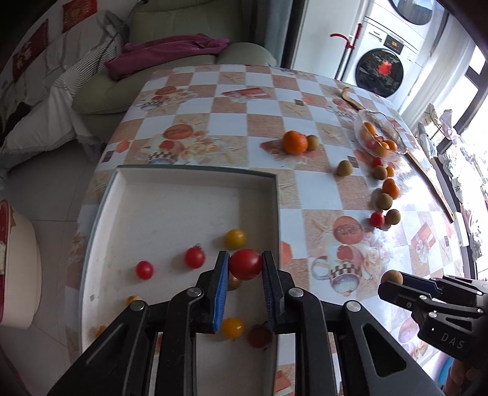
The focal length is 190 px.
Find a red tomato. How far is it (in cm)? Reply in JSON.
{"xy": [244, 263], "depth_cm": 11.1}
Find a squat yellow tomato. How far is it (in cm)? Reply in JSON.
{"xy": [232, 329], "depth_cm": 14.8}
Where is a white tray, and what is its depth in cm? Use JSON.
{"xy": [156, 210], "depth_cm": 21.4}
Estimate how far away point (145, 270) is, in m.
0.17
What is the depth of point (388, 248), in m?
0.22
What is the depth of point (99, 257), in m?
0.17
